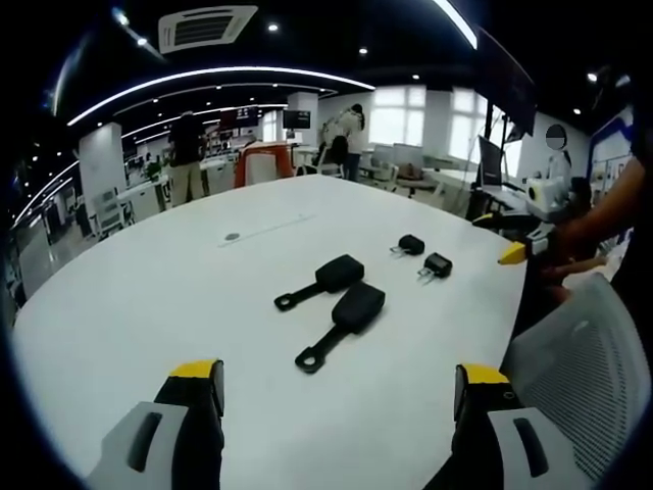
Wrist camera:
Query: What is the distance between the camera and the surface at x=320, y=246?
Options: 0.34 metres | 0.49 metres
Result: 0.49 metres
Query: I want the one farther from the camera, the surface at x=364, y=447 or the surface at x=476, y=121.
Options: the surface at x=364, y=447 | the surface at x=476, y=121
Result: the surface at x=476, y=121
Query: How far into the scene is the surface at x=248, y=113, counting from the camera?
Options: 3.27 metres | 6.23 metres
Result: 3.27 metres
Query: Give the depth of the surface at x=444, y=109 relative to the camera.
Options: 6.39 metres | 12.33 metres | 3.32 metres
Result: 3.32 metres
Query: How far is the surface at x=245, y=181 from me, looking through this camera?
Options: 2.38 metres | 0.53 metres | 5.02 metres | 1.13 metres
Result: 2.38 metres
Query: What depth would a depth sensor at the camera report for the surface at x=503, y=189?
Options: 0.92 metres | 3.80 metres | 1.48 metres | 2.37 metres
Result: 0.92 metres
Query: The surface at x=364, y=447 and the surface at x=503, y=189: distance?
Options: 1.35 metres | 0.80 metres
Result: 1.35 metres
